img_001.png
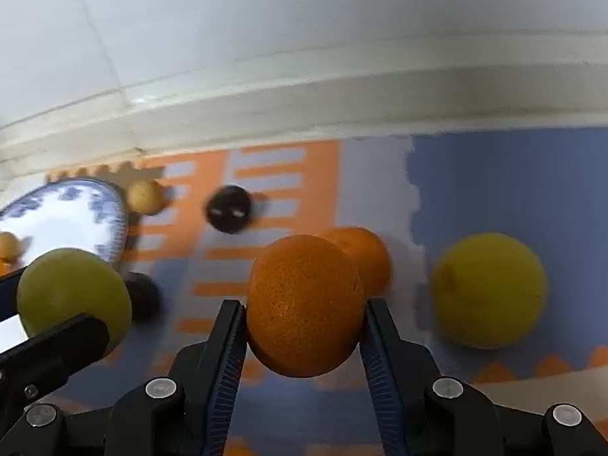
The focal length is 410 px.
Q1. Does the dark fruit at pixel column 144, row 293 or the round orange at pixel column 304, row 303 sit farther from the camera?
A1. The dark fruit

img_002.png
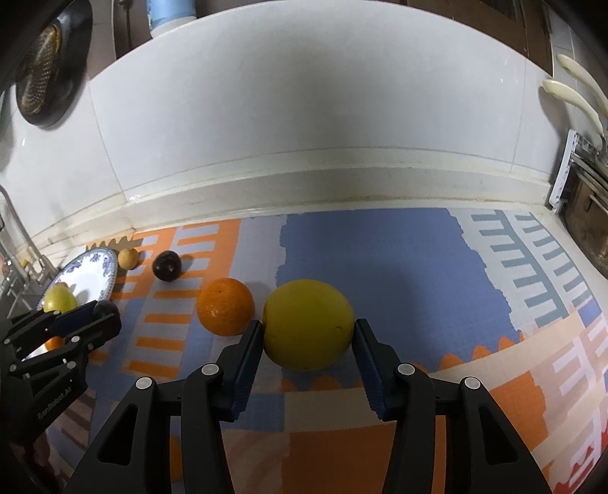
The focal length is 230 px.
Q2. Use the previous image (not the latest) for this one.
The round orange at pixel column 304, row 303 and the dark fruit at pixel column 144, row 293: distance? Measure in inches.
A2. Approximately 5 inches

